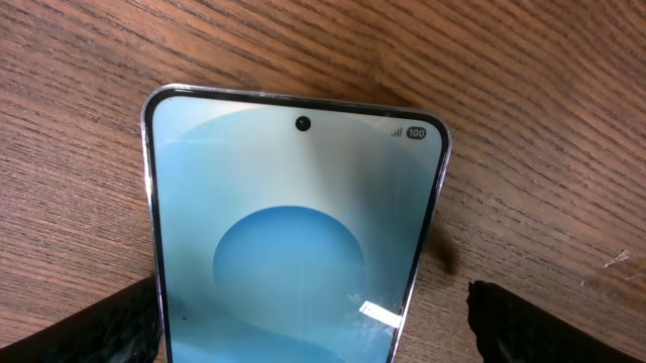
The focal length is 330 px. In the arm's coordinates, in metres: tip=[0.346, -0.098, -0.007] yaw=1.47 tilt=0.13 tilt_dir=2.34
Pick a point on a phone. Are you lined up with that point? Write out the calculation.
Phone: at (295, 179)
Where the gripper would land: (319, 294)
Error right in the image ≈ -0.007 m
Error up in the image ≈ 0.037 m
Image right, in the arm's axes = (cos(yaw), sin(yaw)) = (cos(1.47), sin(1.47)) = (0.101, 0.995)
Image up, in the arm's axes = (-sin(yaw), cos(yaw)) = (-0.995, 0.101)
Move = error right × image right + error up × image up = -0.007 × (0.101, 0.995) + 0.037 × (-0.995, 0.101) = (-0.038, -0.003) m
Goal = tip + move = (0.346, -0.098) + (-0.038, -0.003) = (0.308, -0.101) m
Length of the move = √((-0.038)² + (-0.003)²) = 0.038 m
Lined up (within 0.02 m)? 0.038 ≥ 0.02, so no
